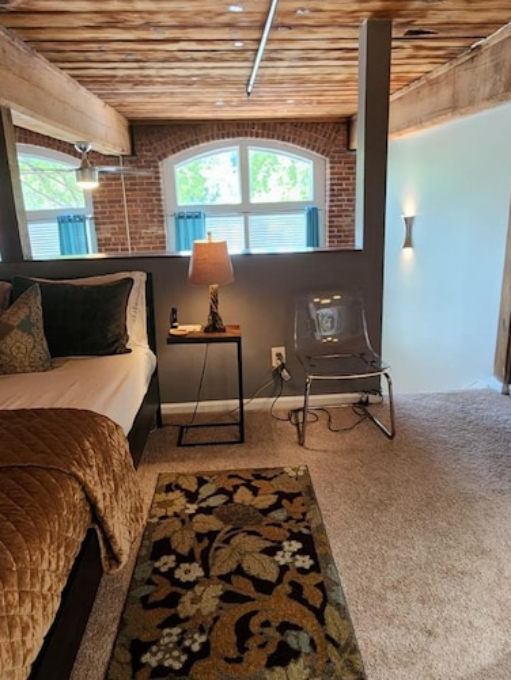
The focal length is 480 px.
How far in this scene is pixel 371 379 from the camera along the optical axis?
3413mm

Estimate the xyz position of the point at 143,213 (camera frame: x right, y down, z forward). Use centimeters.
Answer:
(-147, -168, 629)

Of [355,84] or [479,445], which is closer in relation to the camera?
[479,445]

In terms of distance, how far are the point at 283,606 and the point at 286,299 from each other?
188 cm

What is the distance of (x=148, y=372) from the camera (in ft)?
9.03

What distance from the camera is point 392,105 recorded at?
16.1ft

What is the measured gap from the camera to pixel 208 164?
6.23m

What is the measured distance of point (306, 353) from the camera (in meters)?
3.03

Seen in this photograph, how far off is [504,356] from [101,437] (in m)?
2.92

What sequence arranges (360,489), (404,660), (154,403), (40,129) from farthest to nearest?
1. (40,129)
2. (154,403)
3. (360,489)
4. (404,660)

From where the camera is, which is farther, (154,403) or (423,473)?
(154,403)

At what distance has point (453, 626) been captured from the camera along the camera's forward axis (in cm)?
169

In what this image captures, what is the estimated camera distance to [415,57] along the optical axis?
3.52 metres

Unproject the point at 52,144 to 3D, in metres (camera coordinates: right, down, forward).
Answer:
(-2.55, -2.47, 5.96)

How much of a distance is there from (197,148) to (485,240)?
3838 millimetres

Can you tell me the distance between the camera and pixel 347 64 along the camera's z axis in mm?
3632

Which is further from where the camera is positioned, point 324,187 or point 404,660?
point 324,187

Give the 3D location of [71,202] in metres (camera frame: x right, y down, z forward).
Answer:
(-2.39, -1.81, 6.23)

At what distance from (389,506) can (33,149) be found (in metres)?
5.93

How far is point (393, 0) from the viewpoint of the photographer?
8.10ft

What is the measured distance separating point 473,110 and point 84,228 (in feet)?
15.6

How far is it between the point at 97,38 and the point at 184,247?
11.5ft

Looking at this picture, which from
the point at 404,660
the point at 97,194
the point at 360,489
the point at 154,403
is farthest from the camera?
the point at 97,194
